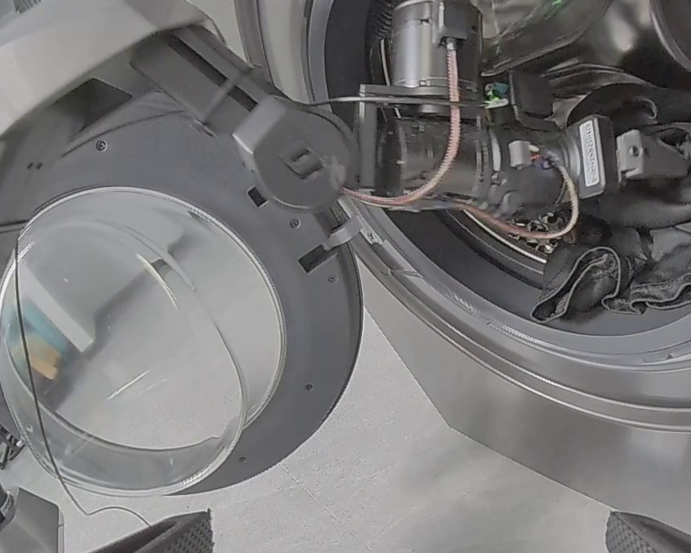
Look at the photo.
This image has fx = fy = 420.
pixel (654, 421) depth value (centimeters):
25.9
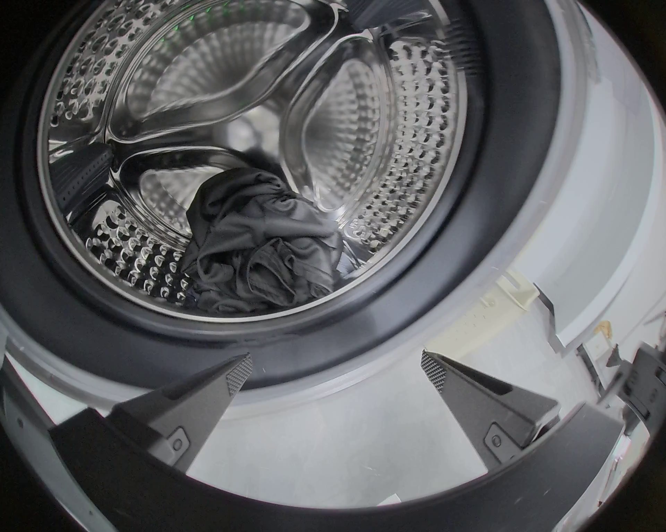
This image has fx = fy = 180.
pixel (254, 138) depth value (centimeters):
20.9
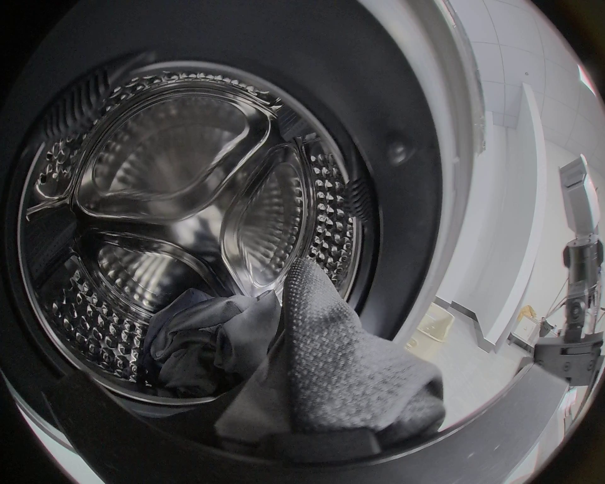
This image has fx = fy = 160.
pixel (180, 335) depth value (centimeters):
14.4
